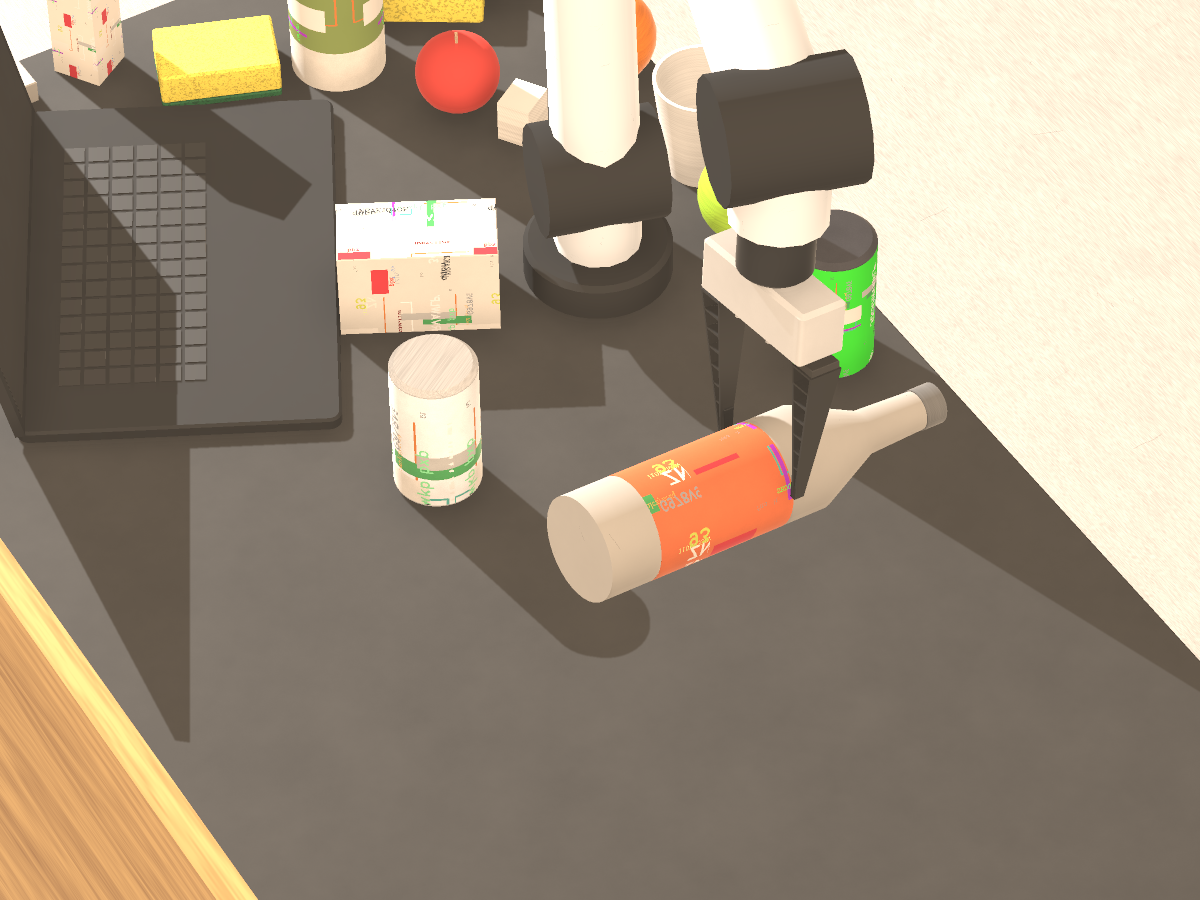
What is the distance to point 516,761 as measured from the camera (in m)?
3.67

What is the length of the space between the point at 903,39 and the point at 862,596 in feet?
5.38

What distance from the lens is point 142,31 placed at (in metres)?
4.21

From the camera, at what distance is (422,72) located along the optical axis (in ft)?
13.48

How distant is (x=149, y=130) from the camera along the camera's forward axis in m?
4.11

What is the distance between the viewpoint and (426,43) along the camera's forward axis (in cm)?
412.2

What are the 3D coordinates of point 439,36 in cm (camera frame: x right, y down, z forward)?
(-12.7, -32.8, 411.7)

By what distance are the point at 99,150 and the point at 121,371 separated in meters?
0.25

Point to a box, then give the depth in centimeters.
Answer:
[418,266], 392.0 centimeters

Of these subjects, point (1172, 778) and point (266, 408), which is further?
point (266, 408)

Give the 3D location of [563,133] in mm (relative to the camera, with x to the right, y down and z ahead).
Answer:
(-27, -237, 3887)

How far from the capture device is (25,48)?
5.33 m

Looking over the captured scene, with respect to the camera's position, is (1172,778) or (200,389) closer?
(1172,778)

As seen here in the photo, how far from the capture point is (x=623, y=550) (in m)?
3.44

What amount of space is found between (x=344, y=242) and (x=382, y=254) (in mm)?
32

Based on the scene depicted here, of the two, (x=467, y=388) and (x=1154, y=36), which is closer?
(x=467, y=388)

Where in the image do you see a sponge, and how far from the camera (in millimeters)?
(217, 61), 4136 millimeters

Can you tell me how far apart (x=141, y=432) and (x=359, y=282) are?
0.20m

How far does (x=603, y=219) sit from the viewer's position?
3919mm
